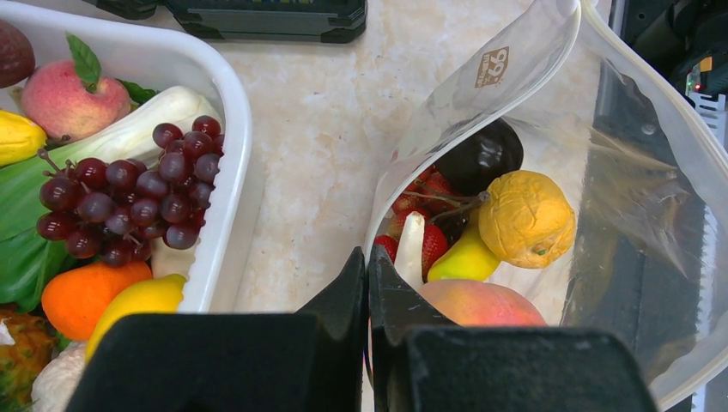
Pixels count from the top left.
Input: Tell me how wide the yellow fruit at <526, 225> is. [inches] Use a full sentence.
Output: The real width of the yellow fruit at <526, 225> is roughly 2in.
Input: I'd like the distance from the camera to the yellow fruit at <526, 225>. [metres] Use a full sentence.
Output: Along the camera's viewing axis, the yellow fruit at <526, 225> is 0.22m out.
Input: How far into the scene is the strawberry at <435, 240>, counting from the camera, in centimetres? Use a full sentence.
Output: In camera coordinates, the strawberry at <435, 240> has a depth of 26cm.
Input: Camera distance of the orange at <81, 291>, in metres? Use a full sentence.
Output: The distance between the lens and the orange at <81, 291> is 0.27m.
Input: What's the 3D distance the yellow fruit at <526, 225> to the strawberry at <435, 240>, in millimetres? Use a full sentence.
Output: A straight line from the yellow fruit at <526, 225> to the strawberry at <435, 240> would be 67mm long.
